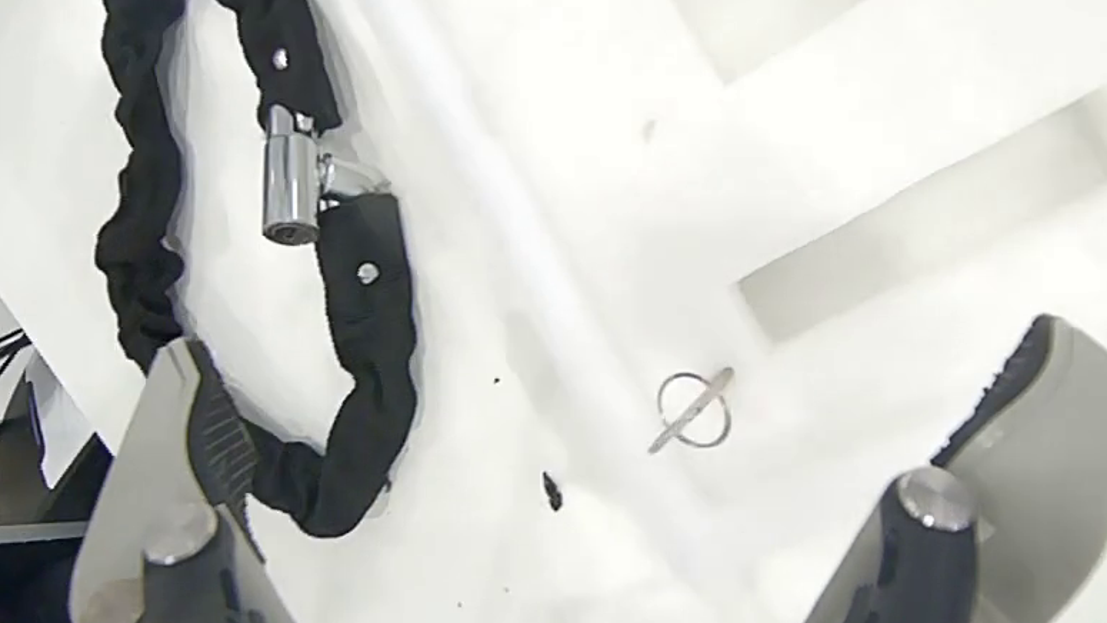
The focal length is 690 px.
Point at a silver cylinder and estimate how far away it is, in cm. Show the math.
Location: (294, 183)
Opposite edges: (290, 246), (294, 115)
Apparent size = √((294 - 290)² + (246 - 115)²) = 131 px
Real size ≈ 4.8 cm
Distance from the camera = focal length × real size / apparent size = 690 × 4.8 / 131 = 25.3 cm
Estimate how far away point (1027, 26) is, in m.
0.157
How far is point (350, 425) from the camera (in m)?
0.258
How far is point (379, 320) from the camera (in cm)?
25.2
